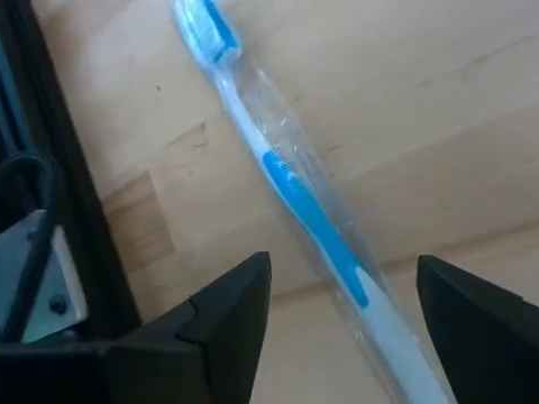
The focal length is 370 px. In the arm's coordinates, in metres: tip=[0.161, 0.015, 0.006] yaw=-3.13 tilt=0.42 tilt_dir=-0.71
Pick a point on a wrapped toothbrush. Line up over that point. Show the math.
Wrapped toothbrush: pixel (291, 208)
Where the gripper would land: (354, 259)
Error right in the picture ≈ -0.024 m
Error up in the picture ≈ 0.017 m
Picture right, in the arm's axes = (cos(yaw), sin(yaw)) = (cos(-3.13), sin(-3.13)) = (-1.000, -0.012)
Picture up, in the arm's axes = (-sin(yaw), cos(yaw)) = (0.012, -1.000)
Move = error right × picture right + error up × picture up = -0.024 × (-1.000, -0.012) + 0.017 × (0.012, -1.000) = (0.024, -0.017) m
Goal = tip + move = (0.161, 0.015) + (0.024, -0.017) = (0.185, -0.002) m
Length of the move = √(0.024² + (-0.017)²) = 0.029 m
Lined up before the move (within 0.02 m)? 0.029 ≥ 0.02, so no
